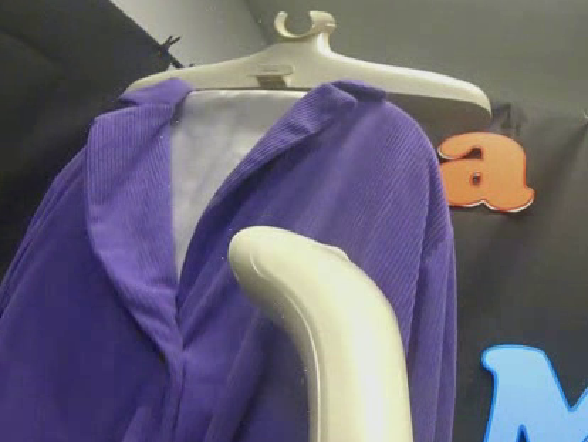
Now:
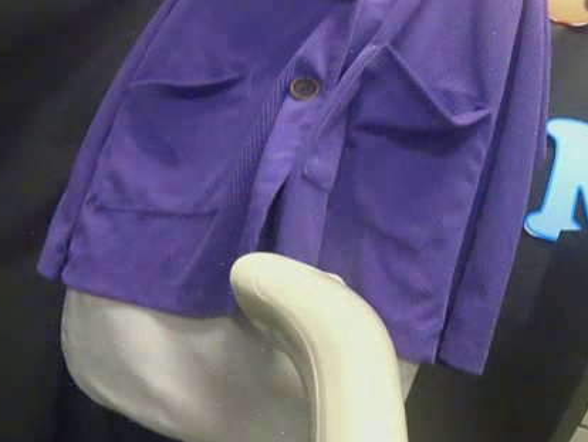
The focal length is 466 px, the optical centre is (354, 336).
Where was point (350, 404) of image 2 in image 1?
moved
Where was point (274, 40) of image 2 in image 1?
[92, 421]
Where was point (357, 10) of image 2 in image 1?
[172, 399]
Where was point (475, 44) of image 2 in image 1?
hidden
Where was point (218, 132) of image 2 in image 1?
out of view
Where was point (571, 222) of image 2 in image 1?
out of view
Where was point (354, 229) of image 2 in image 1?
out of view
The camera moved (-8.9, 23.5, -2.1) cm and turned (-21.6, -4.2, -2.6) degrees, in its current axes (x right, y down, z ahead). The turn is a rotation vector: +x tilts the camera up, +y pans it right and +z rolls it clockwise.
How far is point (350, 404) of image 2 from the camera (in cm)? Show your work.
Match in image 1: it moved, so can't triangulate
Depth by eye ≈ 13.2 cm
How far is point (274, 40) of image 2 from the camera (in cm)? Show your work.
Match in image 1: (92, 421)
Lens distortion: too large to triangulate
Depth by eye ≈ 31.2 cm
